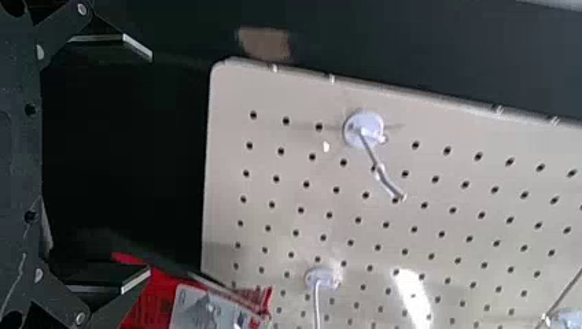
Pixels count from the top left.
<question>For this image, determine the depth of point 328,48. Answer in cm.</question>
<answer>approx. 26.1cm</answer>
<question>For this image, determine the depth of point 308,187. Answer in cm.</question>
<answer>approx. 28.9cm</answer>
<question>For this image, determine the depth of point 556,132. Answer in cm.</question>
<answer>approx. 25.4cm</answer>
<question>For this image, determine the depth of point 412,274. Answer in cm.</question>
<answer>approx. 32.7cm</answer>
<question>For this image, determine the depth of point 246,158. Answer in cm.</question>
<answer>approx. 28.1cm</answer>
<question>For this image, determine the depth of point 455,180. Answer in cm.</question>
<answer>approx. 27.7cm</answer>
